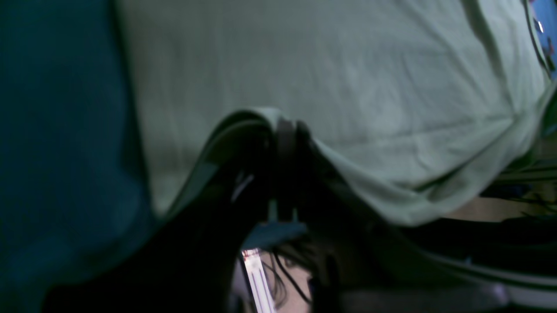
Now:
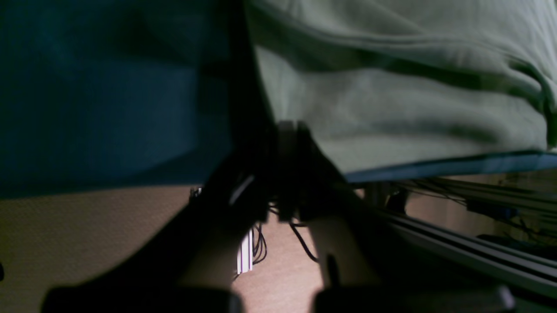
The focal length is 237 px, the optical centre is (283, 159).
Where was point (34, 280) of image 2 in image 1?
out of view
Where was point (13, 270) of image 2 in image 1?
out of view
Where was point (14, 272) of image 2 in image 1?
out of view
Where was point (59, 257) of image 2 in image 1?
out of view
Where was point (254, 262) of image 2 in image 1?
[275, 306]
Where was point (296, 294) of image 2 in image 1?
out of view
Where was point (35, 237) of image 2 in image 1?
out of view
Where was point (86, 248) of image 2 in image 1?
out of view
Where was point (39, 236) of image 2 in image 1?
out of view
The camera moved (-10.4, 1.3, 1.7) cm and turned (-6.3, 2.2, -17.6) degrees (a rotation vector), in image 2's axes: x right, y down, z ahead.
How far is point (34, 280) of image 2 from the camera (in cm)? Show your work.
Same point in image 1: out of view, so can't triangulate
Depth by eye ~ 62.9 cm
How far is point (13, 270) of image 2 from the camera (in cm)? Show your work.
Same point in image 1: out of view, so can't triangulate
Depth by eye ~ 60.9 cm
